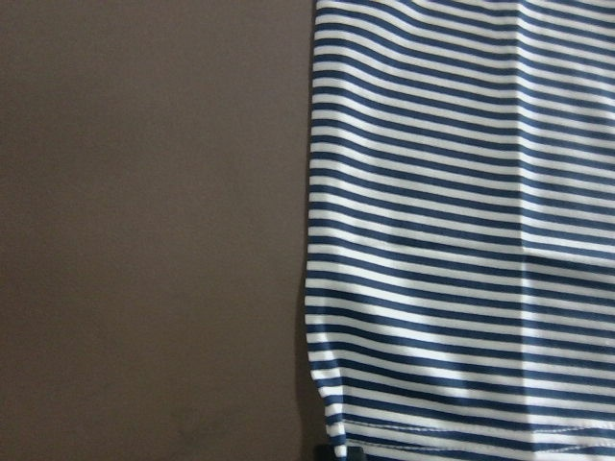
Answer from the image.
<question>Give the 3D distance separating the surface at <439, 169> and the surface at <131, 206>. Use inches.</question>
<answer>~4.8in</answer>
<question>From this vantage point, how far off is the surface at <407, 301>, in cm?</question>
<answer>~17.3cm</answer>
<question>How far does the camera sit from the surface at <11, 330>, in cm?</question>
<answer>~15.3cm</answer>
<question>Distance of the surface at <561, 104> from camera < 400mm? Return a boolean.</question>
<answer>true</answer>
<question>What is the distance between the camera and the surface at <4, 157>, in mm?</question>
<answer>~159mm</answer>
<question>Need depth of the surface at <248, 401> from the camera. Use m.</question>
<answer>~0.159m</answer>
